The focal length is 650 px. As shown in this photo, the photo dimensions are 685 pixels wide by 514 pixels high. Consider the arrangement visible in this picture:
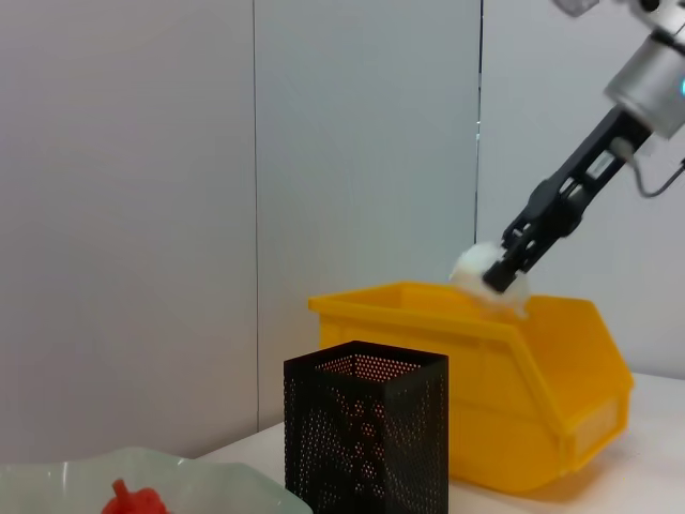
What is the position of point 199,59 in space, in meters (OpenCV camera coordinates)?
(-0.105, -0.156, 0.509)

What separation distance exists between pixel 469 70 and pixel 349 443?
634mm

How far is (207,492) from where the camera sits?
35.9 cm

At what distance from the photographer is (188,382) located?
52.2 cm

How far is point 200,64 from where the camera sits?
51.0 cm

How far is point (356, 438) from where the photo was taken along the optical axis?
0.352 metres

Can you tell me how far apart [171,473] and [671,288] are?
0.618m

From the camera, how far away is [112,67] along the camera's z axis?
17.78 inches

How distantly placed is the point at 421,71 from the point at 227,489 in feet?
1.843

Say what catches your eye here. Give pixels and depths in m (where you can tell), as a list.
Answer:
- black mesh pen holder (365,441)
- red-orange fruit (133,500)
- pale green plate (204,490): 0.360 m
- yellow bin (535,403): 0.424 m
- white paper ball (477,274)

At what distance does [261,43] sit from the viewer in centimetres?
56.1

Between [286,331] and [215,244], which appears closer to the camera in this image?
[215,244]

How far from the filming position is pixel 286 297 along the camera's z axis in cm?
60.6

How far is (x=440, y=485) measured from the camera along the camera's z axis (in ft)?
1.279

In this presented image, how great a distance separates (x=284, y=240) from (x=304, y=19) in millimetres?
204

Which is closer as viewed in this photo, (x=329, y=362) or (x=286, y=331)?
(x=329, y=362)

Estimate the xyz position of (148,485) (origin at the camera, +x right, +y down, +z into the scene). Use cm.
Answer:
(-10.4, 12.6, 36.7)

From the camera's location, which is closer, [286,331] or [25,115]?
[25,115]
